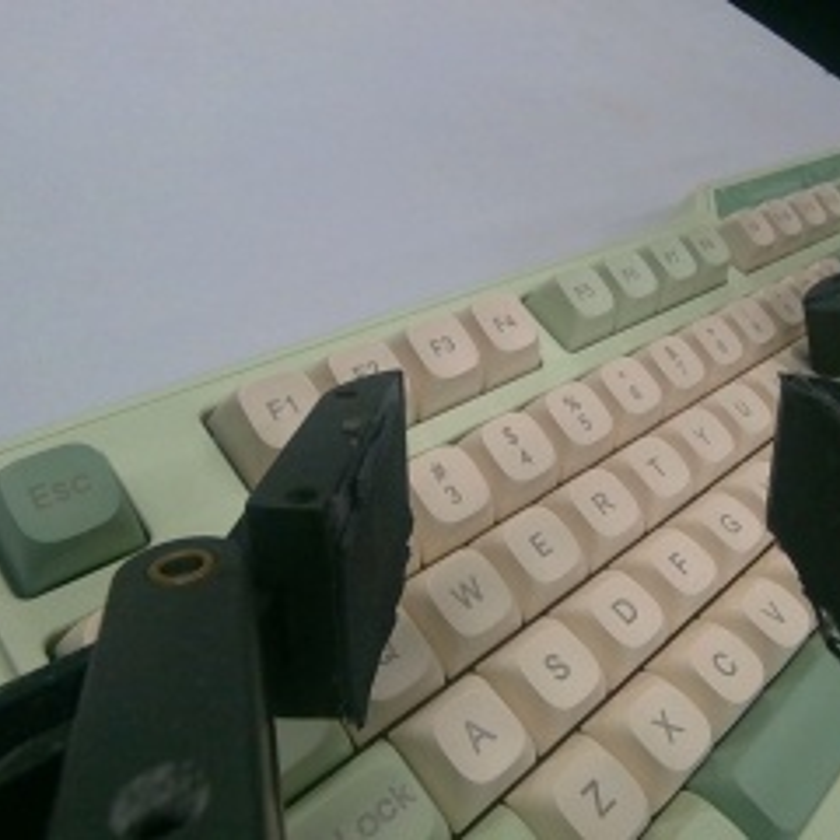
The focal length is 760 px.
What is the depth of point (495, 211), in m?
0.272
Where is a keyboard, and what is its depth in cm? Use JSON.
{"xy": [614, 698], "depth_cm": 13.1}
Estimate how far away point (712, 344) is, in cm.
19.8
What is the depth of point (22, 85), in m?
0.234
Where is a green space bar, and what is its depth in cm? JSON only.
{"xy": [768, 771], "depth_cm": 13.1}
